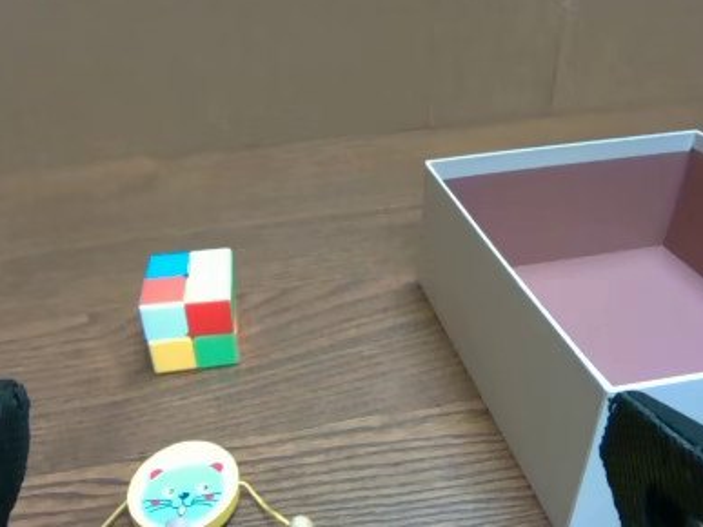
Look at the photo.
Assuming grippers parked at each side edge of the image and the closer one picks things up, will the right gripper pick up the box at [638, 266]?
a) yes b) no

a

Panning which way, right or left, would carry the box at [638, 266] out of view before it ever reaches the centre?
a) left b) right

a

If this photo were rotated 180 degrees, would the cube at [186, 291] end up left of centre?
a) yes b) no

b

